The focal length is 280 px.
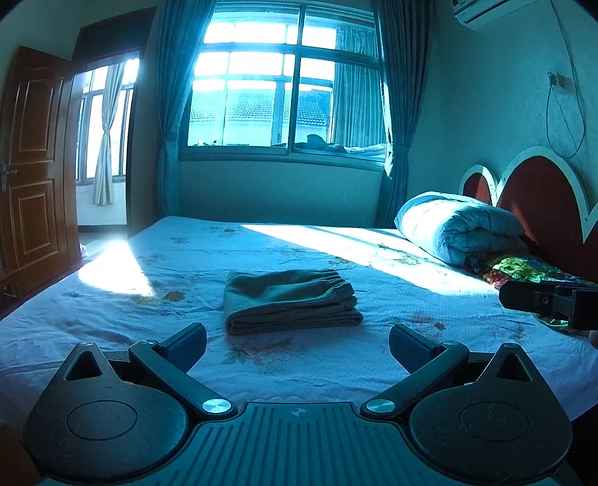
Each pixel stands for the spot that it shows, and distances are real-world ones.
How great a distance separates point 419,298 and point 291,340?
1.377 feet

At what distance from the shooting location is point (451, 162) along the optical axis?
1805 mm

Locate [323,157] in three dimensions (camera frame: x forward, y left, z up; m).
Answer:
(2.011, -0.187, 0.770)

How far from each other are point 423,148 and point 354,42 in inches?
45.24

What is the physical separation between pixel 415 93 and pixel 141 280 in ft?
7.323

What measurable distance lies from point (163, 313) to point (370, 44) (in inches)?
102.42

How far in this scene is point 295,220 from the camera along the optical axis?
2.046 meters

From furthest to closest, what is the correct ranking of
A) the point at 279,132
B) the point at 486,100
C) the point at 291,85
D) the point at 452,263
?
the point at 279,132 → the point at 291,85 → the point at 486,100 → the point at 452,263

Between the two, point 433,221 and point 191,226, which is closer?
point 433,221

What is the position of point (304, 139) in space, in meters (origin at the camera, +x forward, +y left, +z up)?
(2.350, -0.058, 1.079)

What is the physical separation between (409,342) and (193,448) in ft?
0.325

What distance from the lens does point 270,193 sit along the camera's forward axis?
1982mm

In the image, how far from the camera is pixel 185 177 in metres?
1.856

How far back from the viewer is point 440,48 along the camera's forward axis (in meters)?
1.655

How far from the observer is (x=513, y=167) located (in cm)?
115.3

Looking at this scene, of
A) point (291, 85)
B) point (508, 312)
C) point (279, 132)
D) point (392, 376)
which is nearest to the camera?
point (392, 376)

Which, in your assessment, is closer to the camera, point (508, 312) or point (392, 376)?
point (392, 376)

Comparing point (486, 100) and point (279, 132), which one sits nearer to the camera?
point (486, 100)

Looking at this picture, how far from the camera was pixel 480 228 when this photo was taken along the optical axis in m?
1.060

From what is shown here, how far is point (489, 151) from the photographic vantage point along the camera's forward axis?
4.524ft

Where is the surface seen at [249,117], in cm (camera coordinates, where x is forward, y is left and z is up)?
(201.3, 38.9, 113.9)

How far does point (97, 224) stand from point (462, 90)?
4.318 m

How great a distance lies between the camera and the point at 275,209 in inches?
78.96
